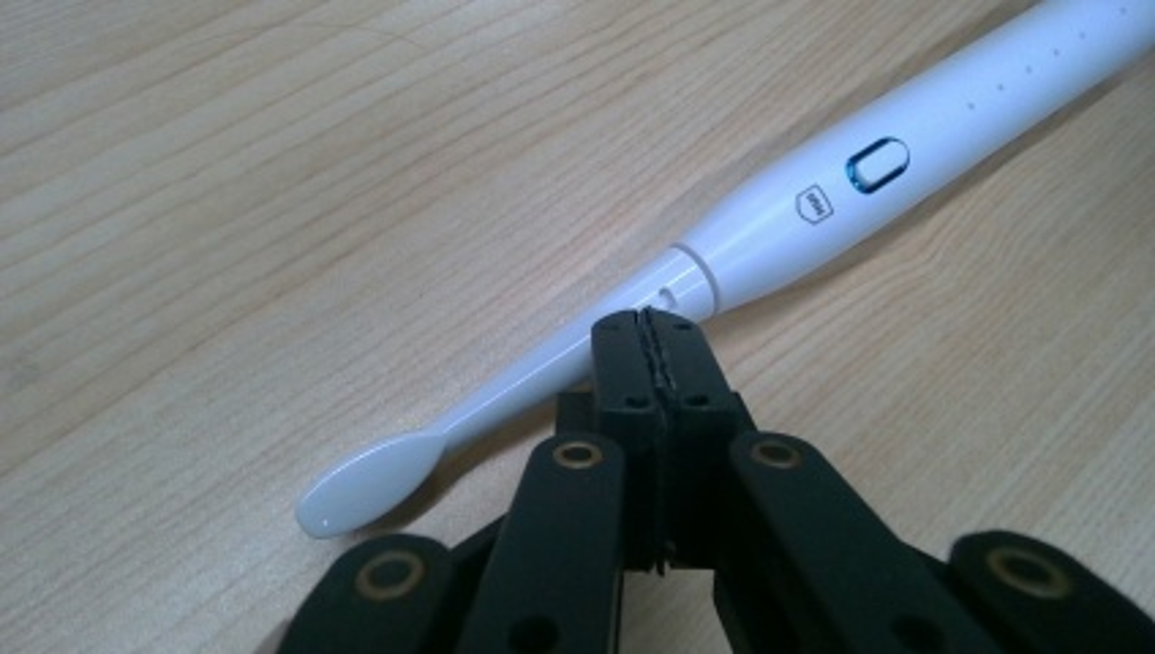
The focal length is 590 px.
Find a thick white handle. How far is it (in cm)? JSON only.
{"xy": [821, 200], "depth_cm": 11.3}
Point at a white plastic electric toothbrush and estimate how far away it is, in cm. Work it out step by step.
Pixel: (859, 173)
Endpoints: (701, 221), (748, 297)
Span in the image = √((748 - 701)² + (297 - 221)²) = 89 px
Real span ≈ 1.8 cm
Depth = focal length × real span / span in the image = 590 × 1.8 / 89 = 11.9 cm
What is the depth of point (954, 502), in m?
0.119
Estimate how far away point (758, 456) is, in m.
0.071
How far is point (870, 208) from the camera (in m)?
0.115
